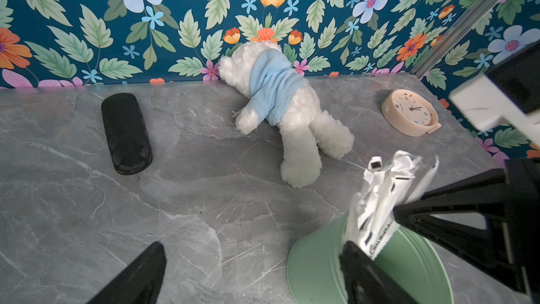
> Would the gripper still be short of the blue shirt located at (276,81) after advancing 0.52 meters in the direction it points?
No
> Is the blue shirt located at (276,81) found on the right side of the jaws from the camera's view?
Yes
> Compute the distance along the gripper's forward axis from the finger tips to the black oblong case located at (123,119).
Around 26.7 centimeters forward.
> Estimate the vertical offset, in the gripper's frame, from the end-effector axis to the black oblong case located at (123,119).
Move the gripper 4.3 centimeters down.
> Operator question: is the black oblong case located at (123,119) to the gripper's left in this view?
Yes
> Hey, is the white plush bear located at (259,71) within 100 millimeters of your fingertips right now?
No
